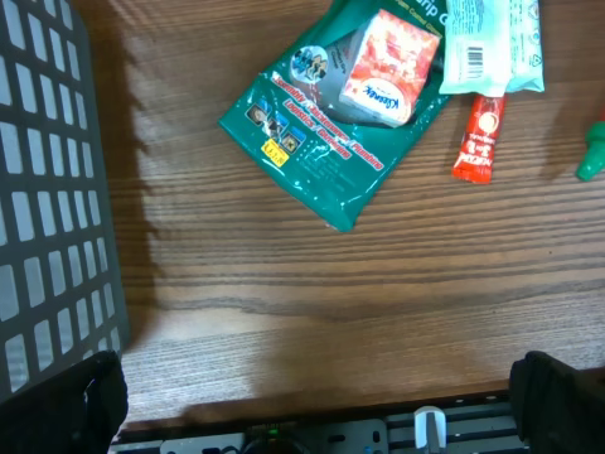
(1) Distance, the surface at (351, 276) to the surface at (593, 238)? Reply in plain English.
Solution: 220 millimeters
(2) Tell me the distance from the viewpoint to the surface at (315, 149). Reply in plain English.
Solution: Looks like 331 millimeters.
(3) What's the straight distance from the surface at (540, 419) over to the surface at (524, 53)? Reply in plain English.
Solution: I'd say 303 millimeters.
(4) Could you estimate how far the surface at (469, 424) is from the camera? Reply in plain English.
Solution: Roughly 357 millimeters from the viewpoint.
